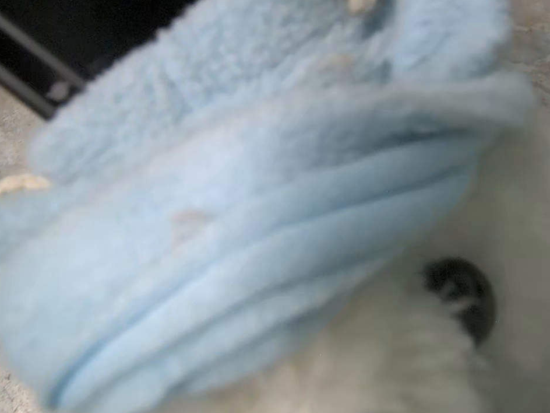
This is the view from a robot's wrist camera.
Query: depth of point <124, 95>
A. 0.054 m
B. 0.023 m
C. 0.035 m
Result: A.
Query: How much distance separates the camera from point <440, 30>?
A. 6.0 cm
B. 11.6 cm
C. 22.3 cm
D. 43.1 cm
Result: A.
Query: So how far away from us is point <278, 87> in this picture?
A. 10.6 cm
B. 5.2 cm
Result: B.
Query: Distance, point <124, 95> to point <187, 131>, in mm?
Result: 11 mm
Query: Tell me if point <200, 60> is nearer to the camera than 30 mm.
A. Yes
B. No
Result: B.
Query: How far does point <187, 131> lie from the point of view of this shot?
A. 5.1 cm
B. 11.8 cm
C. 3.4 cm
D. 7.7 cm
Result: A.
